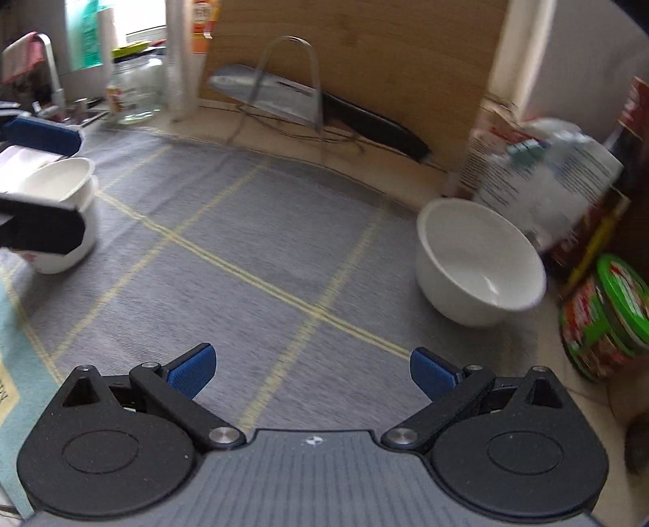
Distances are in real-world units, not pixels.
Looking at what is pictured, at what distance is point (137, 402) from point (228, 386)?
10.1cm

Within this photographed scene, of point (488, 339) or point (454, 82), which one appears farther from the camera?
point (454, 82)

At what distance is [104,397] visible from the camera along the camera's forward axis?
61 mm

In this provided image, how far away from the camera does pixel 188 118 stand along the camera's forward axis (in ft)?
1.411

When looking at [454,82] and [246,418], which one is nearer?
[246,418]

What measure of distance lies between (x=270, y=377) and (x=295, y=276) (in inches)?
3.24

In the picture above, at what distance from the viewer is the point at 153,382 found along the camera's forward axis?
76mm

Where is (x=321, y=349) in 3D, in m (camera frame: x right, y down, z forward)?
(0.005, 0.047, 0.194)

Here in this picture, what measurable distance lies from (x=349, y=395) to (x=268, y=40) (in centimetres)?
38.0

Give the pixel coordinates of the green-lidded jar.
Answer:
(604, 320)

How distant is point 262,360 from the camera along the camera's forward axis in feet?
0.610

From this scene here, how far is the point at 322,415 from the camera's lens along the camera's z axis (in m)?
0.166

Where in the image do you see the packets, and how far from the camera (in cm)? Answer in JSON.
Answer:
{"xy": [544, 178], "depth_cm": 21.4}

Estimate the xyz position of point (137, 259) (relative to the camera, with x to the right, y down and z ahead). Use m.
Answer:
(-0.153, -0.016, 0.229)

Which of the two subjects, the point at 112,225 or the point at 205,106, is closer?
the point at 112,225

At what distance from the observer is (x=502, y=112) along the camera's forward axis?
25.4 cm

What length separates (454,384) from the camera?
89mm

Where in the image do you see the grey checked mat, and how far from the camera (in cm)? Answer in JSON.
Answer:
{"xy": [252, 243], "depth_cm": 24.9}

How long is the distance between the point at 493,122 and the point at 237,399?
0.363 meters

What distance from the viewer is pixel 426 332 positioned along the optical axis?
0.207 meters

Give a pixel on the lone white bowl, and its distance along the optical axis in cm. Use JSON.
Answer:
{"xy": [481, 264], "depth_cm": 23.8}
